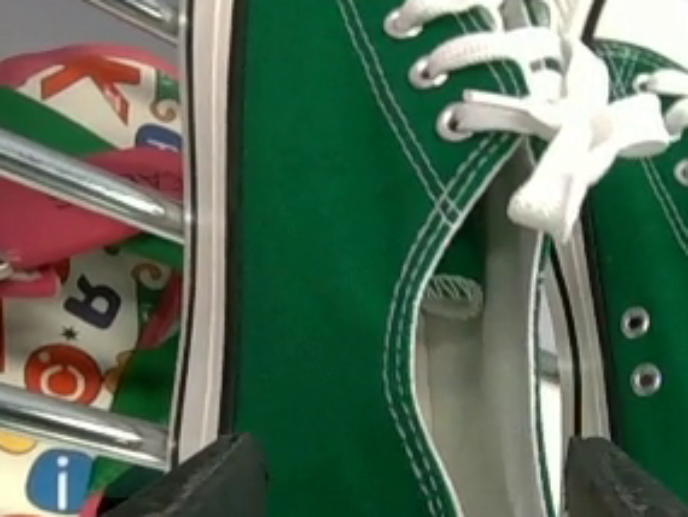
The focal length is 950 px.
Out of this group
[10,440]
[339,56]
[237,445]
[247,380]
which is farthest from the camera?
[10,440]

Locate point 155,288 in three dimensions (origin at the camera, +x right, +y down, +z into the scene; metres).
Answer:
(-0.072, 0.012, 0.375)

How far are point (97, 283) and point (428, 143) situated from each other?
19.7 cm

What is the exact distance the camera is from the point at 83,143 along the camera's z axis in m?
0.372

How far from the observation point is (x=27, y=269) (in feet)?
1.000

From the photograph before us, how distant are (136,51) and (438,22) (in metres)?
0.221

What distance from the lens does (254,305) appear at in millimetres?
202

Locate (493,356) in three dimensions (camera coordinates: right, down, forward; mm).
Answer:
(33, 22, 206)

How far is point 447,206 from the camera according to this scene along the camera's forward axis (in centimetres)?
19.3

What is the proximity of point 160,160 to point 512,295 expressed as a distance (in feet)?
0.652

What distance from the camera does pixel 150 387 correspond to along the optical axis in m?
0.342

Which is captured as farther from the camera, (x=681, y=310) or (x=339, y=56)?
(x=681, y=310)

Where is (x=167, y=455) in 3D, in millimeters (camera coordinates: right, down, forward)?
(-38, 43, 207)

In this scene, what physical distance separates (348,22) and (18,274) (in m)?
0.144

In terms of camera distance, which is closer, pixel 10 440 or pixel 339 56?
pixel 339 56

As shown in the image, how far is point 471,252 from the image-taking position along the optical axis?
217 mm

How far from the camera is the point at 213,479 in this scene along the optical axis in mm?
122

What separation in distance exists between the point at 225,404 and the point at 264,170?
5.2 cm

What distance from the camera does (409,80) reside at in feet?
0.685

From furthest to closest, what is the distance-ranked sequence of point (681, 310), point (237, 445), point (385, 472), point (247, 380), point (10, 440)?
point (10, 440), point (681, 310), point (247, 380), point (385, 472), point (237, 445)

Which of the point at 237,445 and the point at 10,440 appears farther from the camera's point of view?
the point at 10,440

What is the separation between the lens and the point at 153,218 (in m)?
0.237

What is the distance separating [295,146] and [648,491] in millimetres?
125
